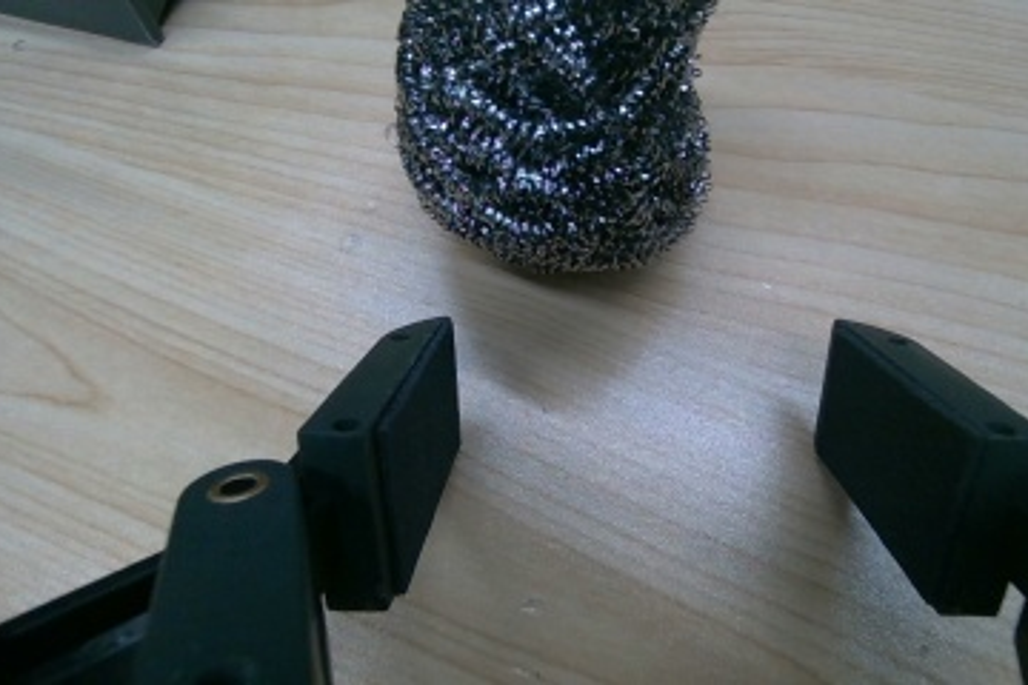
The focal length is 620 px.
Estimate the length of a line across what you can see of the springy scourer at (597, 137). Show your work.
True size ≈ 5.0 cm
Edge pixels: (398, 137), (706, 137)
Size in pixels = 706 - 398 = 308 px
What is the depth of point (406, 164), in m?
0.10
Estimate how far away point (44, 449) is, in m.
0.11
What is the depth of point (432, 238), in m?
0.13
